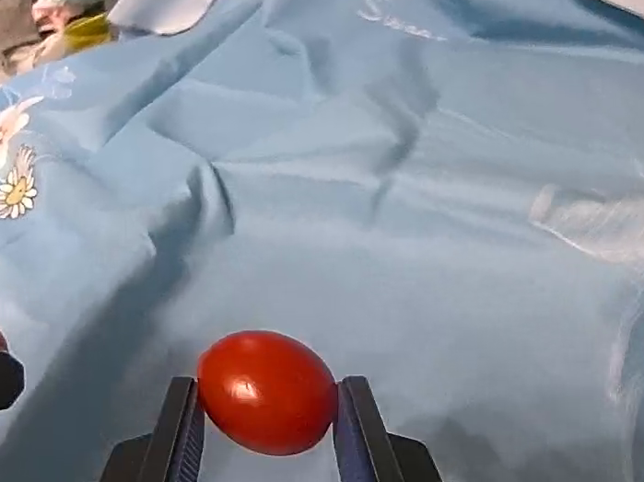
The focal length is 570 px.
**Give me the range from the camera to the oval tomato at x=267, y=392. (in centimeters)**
Depth: 11 cm.

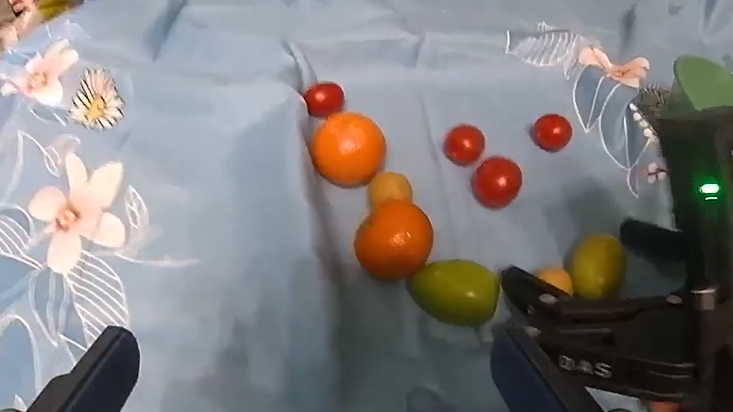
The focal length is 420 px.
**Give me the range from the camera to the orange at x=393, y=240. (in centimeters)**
Depth: 20 cm.

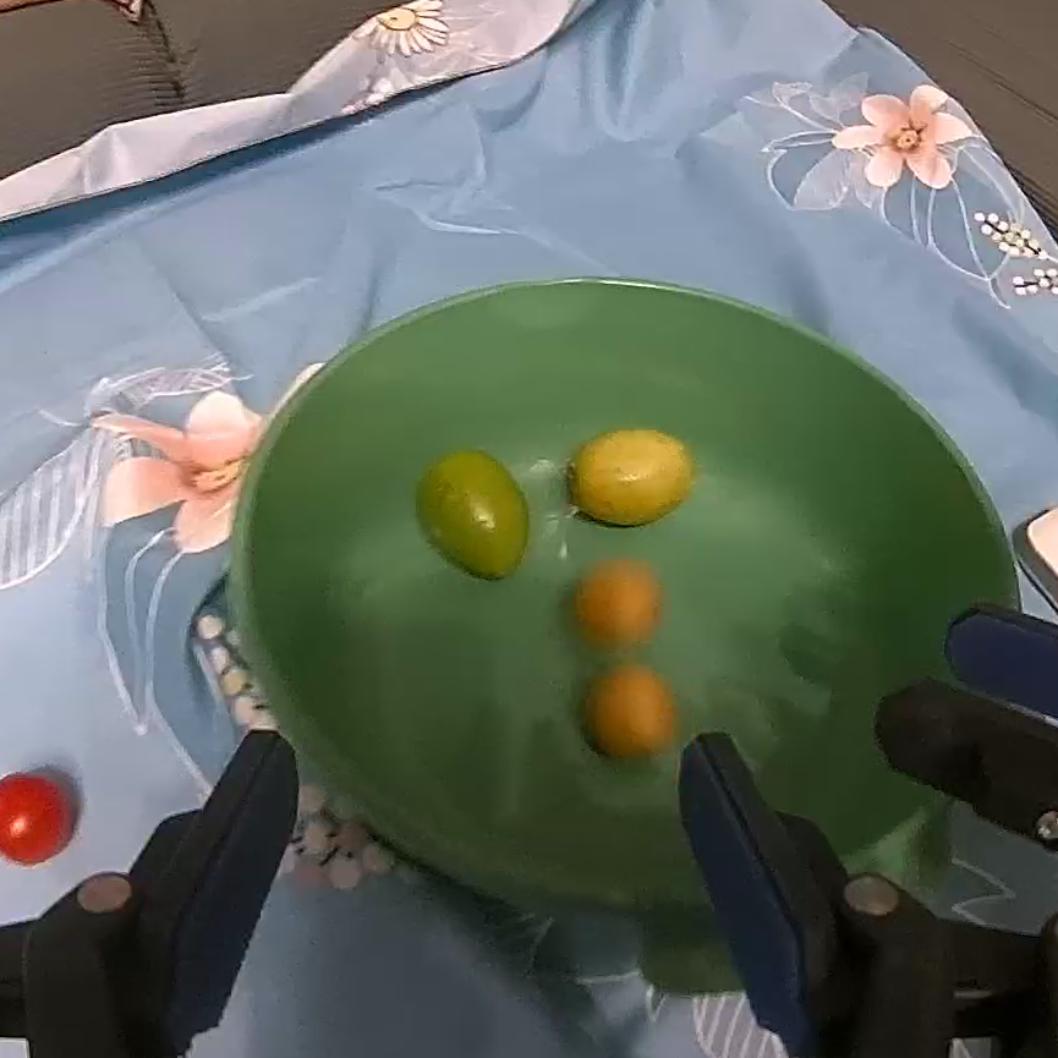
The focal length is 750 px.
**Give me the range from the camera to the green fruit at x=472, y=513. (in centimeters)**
Depth: 25 cm.

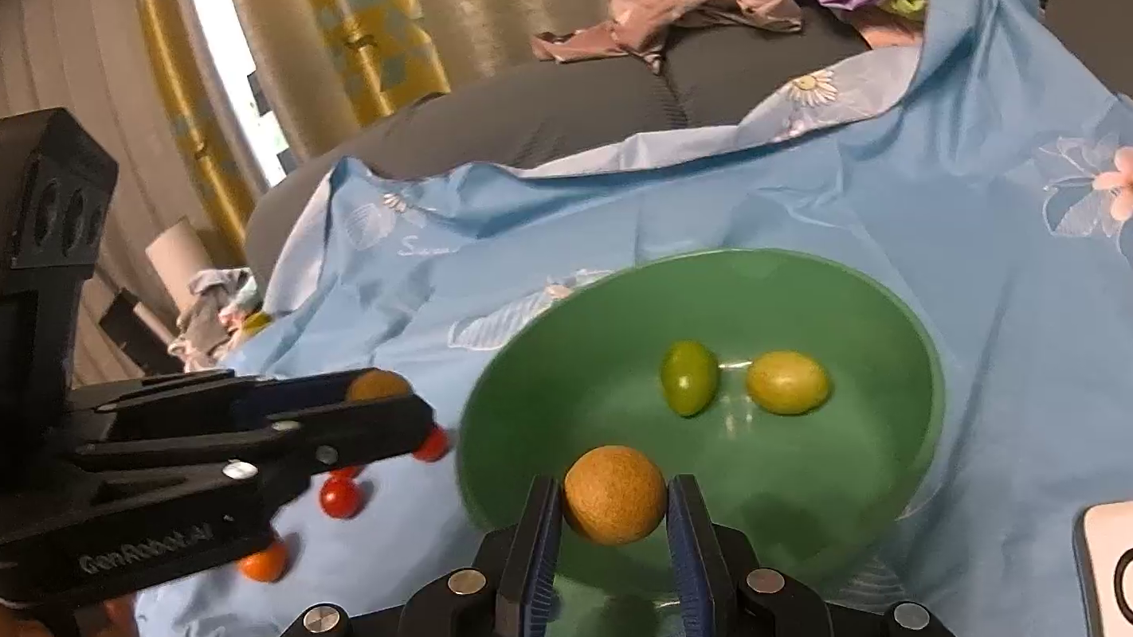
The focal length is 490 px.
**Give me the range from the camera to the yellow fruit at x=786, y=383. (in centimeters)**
Depth: 25 cm.

